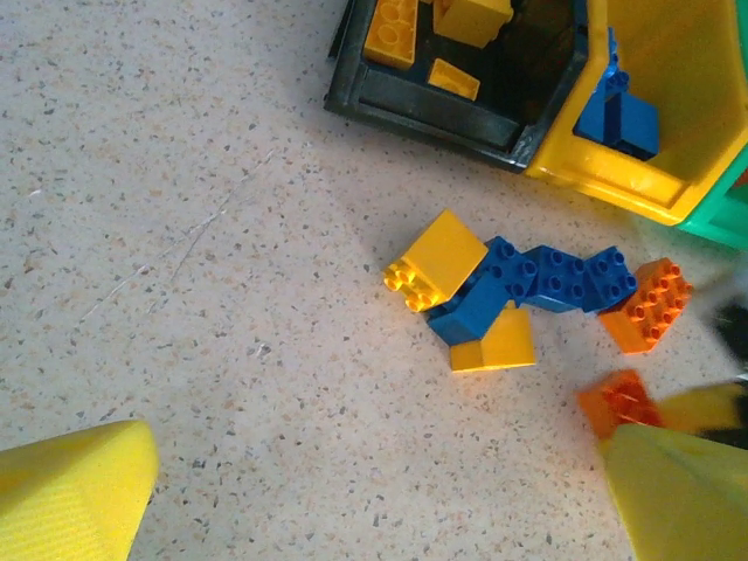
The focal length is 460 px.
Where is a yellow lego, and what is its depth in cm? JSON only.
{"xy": [448, 251], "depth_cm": 22.7}
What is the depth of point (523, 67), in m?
0.270
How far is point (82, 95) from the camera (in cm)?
21.6
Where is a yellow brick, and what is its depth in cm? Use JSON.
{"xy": [390, 40], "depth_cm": 25.8}
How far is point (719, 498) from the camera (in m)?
0.064
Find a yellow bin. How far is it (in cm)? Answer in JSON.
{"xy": [679, 46], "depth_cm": 31.4}
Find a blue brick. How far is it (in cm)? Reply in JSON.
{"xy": [556, 291], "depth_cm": 25.5}
